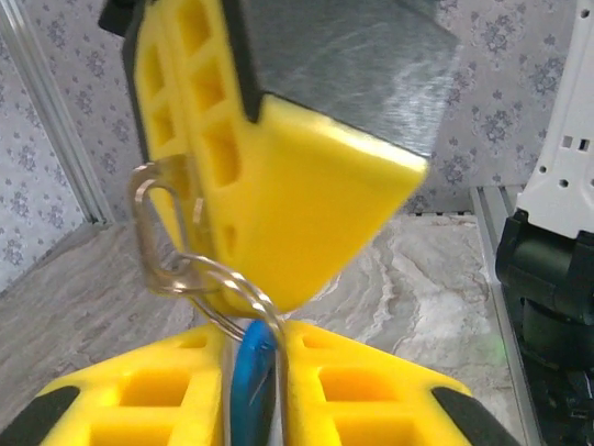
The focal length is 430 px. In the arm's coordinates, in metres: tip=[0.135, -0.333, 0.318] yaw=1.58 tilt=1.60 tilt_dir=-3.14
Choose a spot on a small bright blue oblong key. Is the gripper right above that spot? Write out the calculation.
Small bright blue oblong key: at (254, 388)
Going straight down, the gripper lands at: (254, 345)
Error right in the picture: about 0.002 m
Error up in the picture: about -0.015 m
Picture right, in the arm's axes = (cos(yaw), sin(yaw)) = (cos(1.58), sin(1.58)) = (-0.009, 1.000)
Picture up, in the arm's axes = (-sin(yaw), cos(yaw)) = (-1.000, -0.009)
Move = error right * picture right + error up * picture up = 0.002 * (-0.009, 1.000) + (-0.015) * (-1.000, -0.009) = (0.015, 0.002) m
Target = tip + move = (0.135, -0.333) + (0.015, 0.002) = (0.150, -0.331) m
Length of the move = sqrt(0.015^2 + 0.002^2) = 0.015 m
Lined up (within 0.02 m)? 0.015 < 0.02, so yes
